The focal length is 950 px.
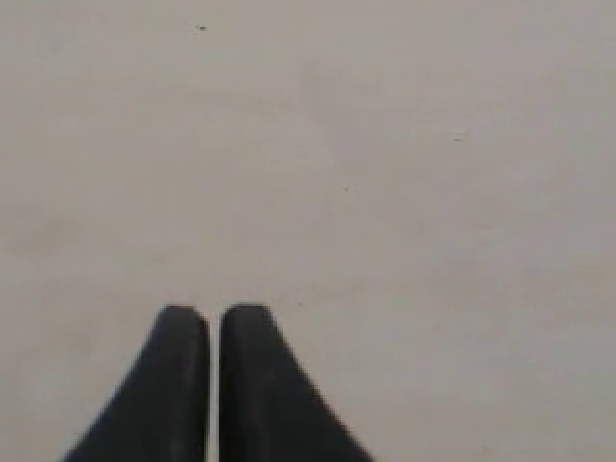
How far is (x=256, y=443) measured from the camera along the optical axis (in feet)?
0.284

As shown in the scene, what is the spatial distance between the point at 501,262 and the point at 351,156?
86mm

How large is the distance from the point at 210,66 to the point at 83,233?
142mm

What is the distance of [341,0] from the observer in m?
0.558

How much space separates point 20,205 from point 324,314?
5.45 inches

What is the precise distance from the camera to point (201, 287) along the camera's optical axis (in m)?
0.373

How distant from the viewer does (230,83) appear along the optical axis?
482 mm

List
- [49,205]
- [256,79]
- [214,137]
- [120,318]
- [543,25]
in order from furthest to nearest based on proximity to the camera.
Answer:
[543,25]
[256,79]
[214,137]
[49,205]
[120,318]

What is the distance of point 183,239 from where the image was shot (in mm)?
392

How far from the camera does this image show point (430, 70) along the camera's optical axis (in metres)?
0.507

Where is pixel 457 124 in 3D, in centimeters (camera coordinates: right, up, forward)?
(7.3, 5.3, 47.1)

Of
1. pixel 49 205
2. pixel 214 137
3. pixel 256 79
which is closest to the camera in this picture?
pixel 49 205

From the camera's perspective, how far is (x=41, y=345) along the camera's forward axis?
1.132 ft

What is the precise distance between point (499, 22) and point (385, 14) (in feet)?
0.216

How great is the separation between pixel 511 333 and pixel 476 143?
4.70 inches

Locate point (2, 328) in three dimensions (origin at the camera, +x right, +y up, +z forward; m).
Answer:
(-0.112, -0.036, 0.349)

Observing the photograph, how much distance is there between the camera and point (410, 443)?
13.02 inches

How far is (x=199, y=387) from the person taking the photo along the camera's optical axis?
96mm

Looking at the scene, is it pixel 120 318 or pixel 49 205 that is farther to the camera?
pixel 49 205

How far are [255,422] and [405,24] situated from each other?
18.76 inches

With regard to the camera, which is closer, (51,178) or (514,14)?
(51,178)

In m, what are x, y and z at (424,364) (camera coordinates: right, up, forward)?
(0.041, -0.048, 0.356)

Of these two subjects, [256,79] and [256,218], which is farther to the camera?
[256,79]
